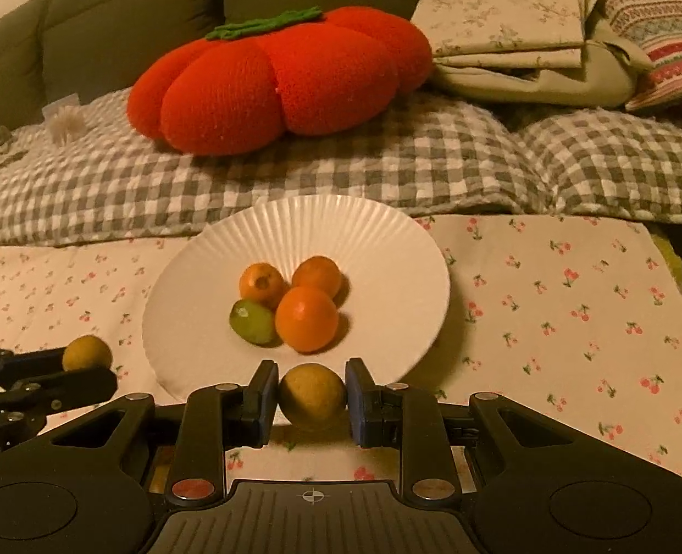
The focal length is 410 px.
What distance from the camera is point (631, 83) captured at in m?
0.365

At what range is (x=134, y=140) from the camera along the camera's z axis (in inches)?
18.16

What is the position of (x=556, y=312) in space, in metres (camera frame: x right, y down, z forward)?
(0.157, 0.026, 0.269)

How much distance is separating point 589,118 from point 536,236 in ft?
0.698

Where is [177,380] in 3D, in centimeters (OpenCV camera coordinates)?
(-9.8, 6.3, 22.8)

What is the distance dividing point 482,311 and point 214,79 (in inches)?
12.13

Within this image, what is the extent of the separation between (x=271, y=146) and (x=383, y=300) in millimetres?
220

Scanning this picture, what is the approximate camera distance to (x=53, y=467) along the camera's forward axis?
0.052 meters

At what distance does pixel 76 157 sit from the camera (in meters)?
0.459

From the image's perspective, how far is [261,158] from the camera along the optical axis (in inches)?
15.76

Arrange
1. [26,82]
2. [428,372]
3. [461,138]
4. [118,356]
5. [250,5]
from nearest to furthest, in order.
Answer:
[428,372] < [118,356] < [461,138] < [250,5] < [26,82]

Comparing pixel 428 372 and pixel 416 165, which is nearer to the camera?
pixel 428 372

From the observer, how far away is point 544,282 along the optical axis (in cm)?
29.1

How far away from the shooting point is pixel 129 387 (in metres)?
0.269

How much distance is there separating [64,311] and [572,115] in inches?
23.84

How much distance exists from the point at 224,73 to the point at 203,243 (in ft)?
0.538

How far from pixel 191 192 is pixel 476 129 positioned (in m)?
0.309

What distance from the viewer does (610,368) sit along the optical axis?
226mm

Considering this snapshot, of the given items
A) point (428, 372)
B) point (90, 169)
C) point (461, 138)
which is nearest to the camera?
point (428, 372)

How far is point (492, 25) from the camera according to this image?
0.440m

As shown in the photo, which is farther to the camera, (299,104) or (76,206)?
(76,206)

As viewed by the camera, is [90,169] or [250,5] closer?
[90,169]

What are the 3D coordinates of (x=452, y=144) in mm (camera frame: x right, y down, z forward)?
(111, -130, 384)
